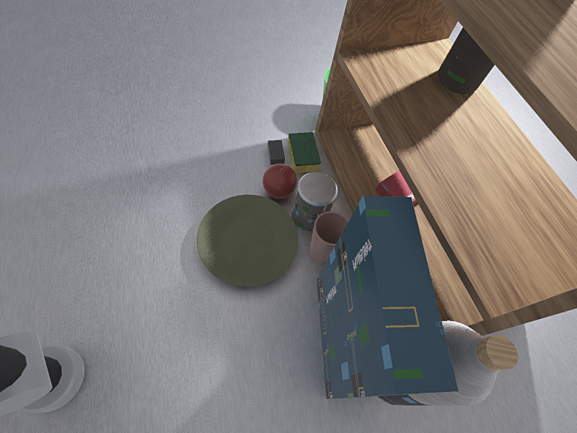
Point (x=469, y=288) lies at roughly forty-five centimetres from the camera.
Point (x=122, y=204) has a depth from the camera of sixty-nine centimetres.
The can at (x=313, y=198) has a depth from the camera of sixty-two centimetres.
